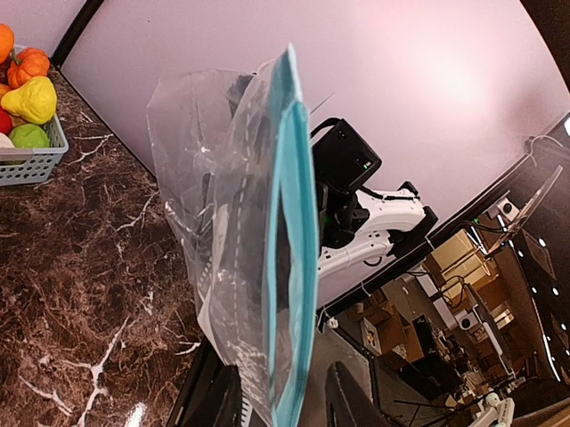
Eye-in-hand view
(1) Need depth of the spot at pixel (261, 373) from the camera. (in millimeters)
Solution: Close to 102 millimeters.
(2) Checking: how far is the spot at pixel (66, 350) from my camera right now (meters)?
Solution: 0.274 meters from the camera.
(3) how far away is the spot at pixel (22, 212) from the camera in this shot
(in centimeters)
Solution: Around 32.5 centimeters.
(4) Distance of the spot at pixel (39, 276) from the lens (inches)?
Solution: Approximately 11.9 inches.
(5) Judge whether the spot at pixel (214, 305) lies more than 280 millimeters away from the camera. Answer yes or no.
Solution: No.
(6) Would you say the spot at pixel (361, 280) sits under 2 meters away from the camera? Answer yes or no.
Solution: Yes.
